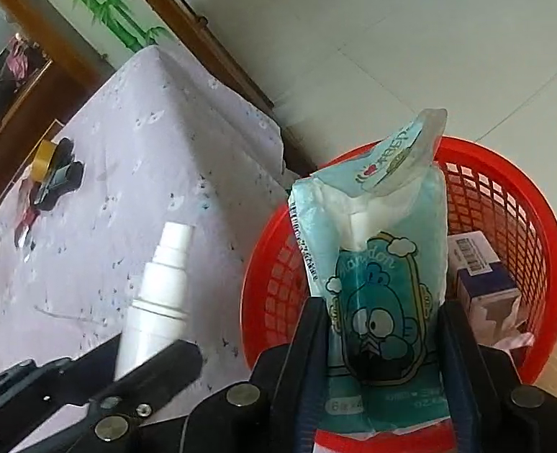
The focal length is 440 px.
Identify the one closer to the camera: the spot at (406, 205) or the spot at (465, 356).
The spot at (465, 356), it seems.
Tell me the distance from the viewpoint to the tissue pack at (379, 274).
That's 0.110m.
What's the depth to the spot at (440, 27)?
The spot at (440, 27) sits about 1.437m away.
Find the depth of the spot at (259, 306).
0.304m.
